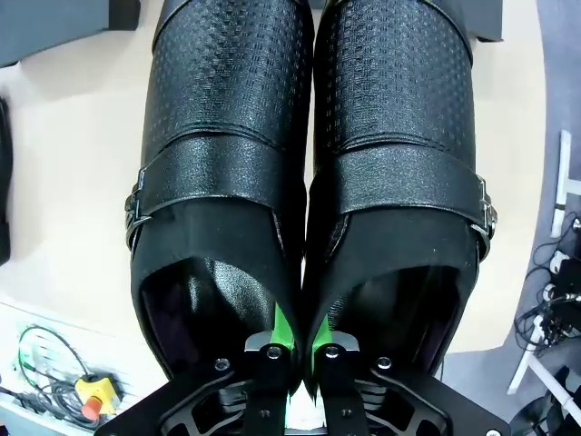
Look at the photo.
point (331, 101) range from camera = 11.7 centimetres
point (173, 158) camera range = 10.8 centimetres
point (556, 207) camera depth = 110.8 centimetres
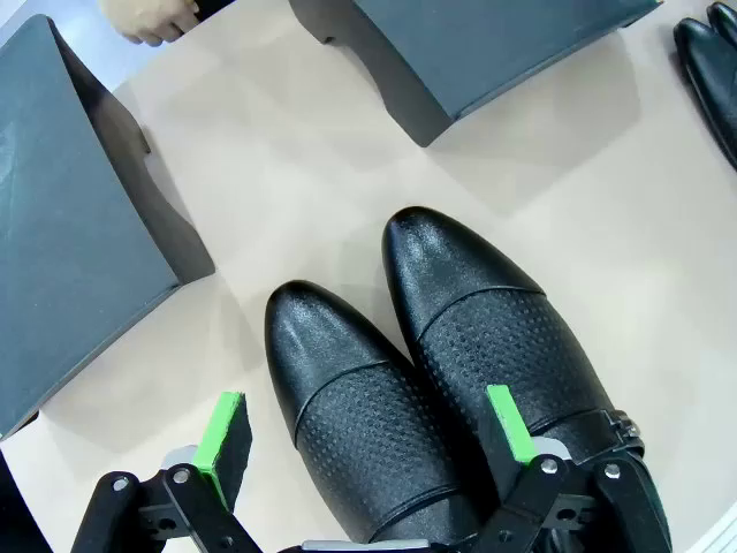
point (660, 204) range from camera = 24.7 centimetres
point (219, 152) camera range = 28.5 centimetres
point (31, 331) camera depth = 20.7 centimetres
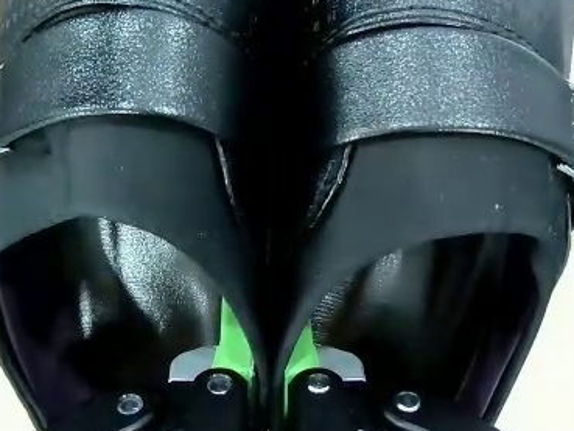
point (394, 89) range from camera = 10.2 centimetres
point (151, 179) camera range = 10.4 centimetres
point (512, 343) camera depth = 12.2 centimetres
